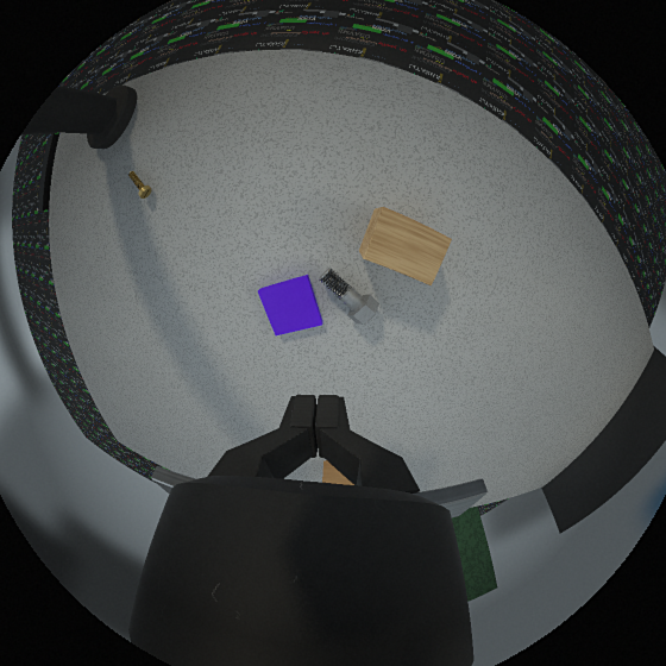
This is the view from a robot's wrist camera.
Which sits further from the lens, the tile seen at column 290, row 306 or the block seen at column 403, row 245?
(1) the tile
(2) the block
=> 1
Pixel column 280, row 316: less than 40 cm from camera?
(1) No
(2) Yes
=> 2
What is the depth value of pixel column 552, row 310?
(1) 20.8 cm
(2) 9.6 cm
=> 1
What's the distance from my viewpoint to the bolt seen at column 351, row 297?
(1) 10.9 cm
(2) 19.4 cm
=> 2
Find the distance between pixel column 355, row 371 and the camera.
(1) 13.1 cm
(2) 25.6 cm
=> 2
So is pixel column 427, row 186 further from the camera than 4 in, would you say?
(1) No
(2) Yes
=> 2
